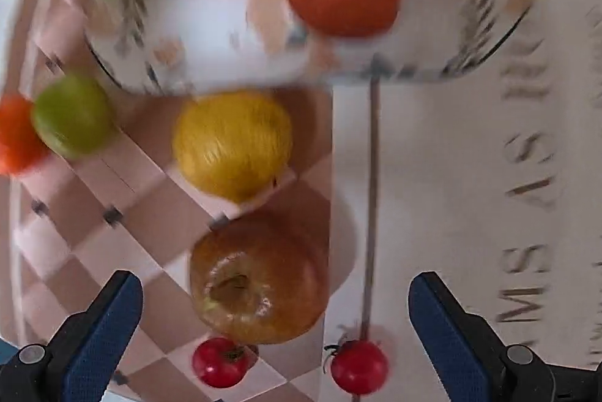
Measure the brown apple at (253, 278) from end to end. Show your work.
Real span ≈ 5.9 cm
Edges: (229, 223), (282, 343)
Span in pixels = sqrt((282 - 229)^2 + (343 - 223)^2) = 131 px
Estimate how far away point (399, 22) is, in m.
0.187
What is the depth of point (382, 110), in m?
0.196
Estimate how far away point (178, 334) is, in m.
0.222
